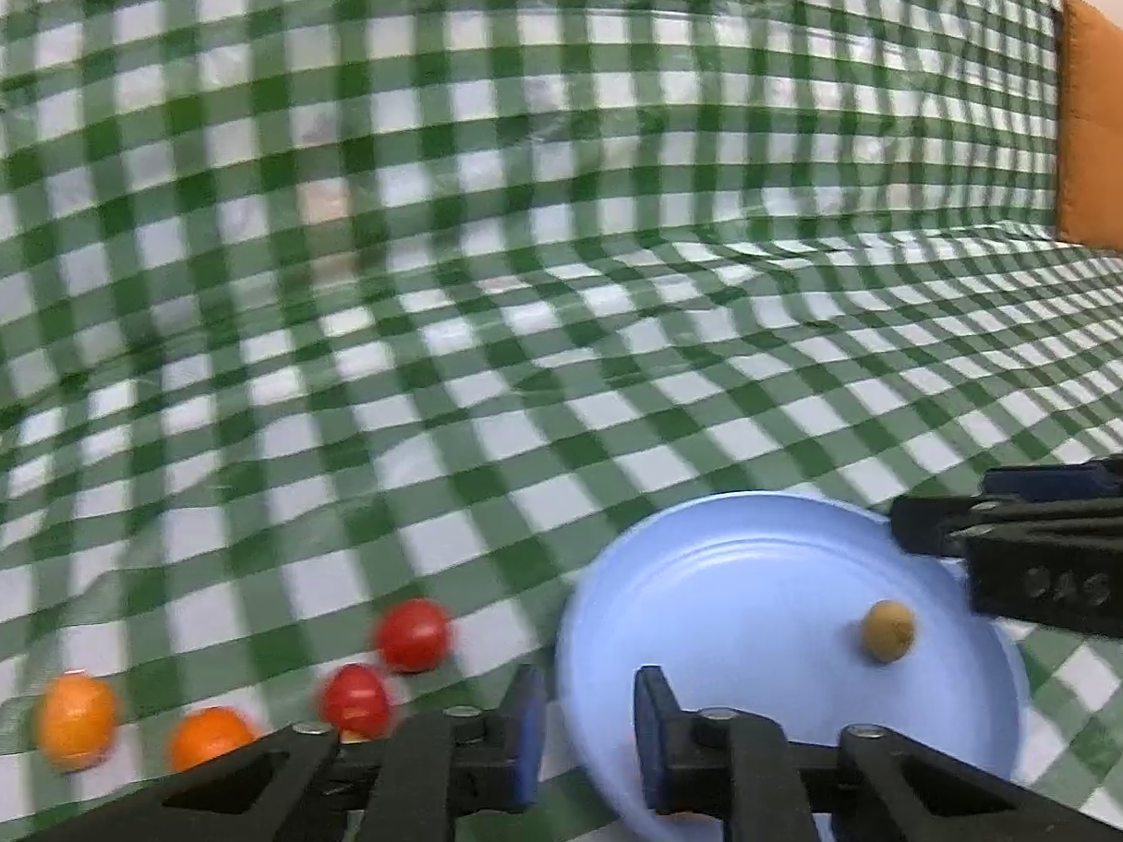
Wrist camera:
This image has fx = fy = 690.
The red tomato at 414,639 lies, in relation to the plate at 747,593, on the left side of it in the image.
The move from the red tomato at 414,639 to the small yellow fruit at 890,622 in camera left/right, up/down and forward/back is 206 millimeters to the right, 4 millimeters up and 4 millimeters forward.
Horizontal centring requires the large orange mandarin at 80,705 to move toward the right.
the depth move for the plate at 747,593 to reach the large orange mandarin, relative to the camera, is closer
